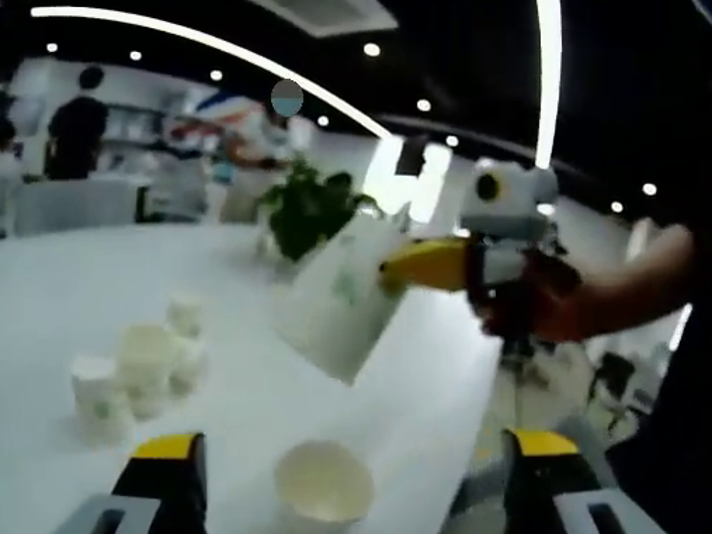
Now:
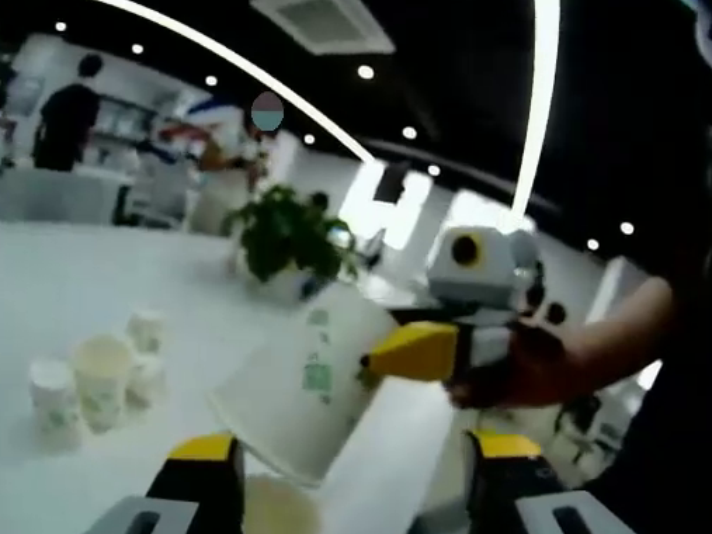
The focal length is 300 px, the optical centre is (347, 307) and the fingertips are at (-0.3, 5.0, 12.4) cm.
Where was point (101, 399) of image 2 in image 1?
[146, 388]
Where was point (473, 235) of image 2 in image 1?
[494, 173]
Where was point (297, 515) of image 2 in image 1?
[346, 479]
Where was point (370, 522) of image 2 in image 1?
[417, 487]
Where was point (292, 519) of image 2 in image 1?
[342, 483]
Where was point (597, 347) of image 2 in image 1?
[617, 284]
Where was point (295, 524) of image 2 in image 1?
[345, 489]
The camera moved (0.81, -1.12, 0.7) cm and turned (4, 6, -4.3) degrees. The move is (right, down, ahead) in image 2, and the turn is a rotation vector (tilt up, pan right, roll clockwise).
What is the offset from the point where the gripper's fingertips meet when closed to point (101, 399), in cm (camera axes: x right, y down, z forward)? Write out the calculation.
Match in image 1: (146, 388)
Lens distortion: too large to triangulate
Depth by eye ~ 21.3 cm
Right of the camera ~ -24.6 cm
Down from the camera ~ 9.2 cm
Offset = (right, down, depth) - fingertips = (-24.6, 9.2, 21.3) - (-0.3, 5.0, 12.4) = (-24.3, 4.2, 8.9) cm
If I closed now, would that point be between the fingertips? no
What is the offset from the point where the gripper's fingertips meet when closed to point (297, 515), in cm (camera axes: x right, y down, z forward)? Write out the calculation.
Match in image 1: (346, 479)
Lens distortion: too large to triangulate
Depth by eye ~ 17.7 cm
Right of the camera ~ -3.7 cm
Down from the camera ~ 15.0 cm
Offset = (right, down, depth) - fingertips = (-3.7, 15.0, 17.7) - (-0.3, 5.0, 12.4) = (-3.4, 10.0, 5.3) cm
If I closed now, would that point be between the fingertips? no
